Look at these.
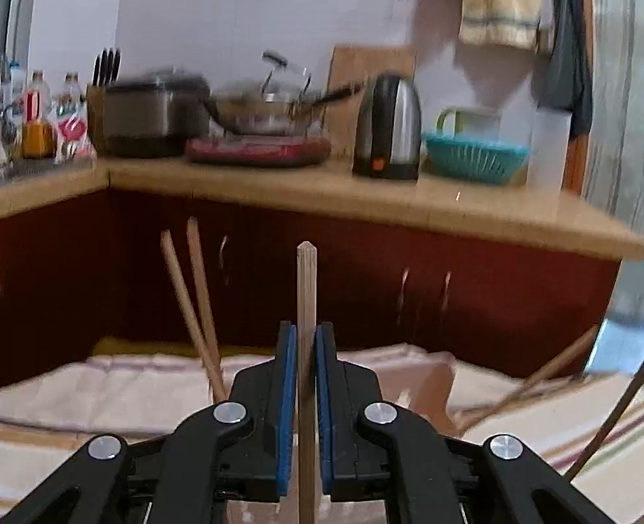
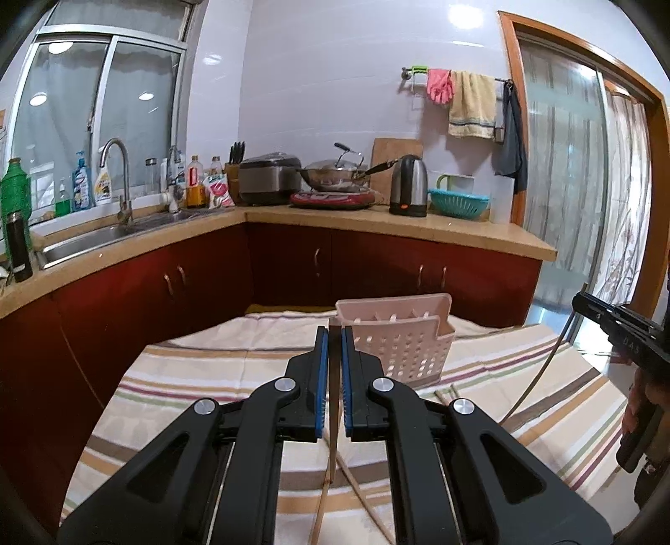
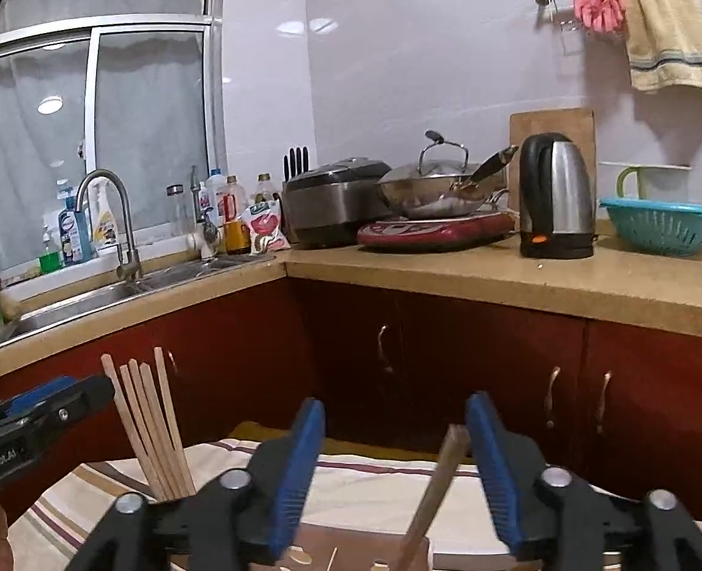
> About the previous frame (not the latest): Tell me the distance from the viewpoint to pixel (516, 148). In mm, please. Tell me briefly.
The camera is separated from pixel (516, 148) by 882 mm.
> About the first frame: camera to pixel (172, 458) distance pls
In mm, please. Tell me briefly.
Pixel (172, 458) has a depth from the camera of 65 mm.
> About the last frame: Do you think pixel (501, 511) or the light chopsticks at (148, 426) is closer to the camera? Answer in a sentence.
Comparing how far pixel (501, 511) and the light chopsticks at (148, 426) are from the camera, the nearer is pixel (501, 511).
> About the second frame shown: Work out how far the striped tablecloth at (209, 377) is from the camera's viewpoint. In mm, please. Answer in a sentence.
Measured from the camera, the striped tablecloth at (209, 377) is 387 mm away.
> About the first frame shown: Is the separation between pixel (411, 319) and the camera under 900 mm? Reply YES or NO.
YES
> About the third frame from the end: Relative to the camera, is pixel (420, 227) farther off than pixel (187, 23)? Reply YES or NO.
NO
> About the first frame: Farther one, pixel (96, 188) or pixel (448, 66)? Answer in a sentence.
Out of pixel (96, 188) and pixel (448, 66), the one further from the camera is pixel (448, 66).
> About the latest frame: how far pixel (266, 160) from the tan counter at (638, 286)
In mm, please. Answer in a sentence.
In the real scene, pixel (266, 160) and the tan counter at (638, 286) are separated by 1439 mm, point to point.
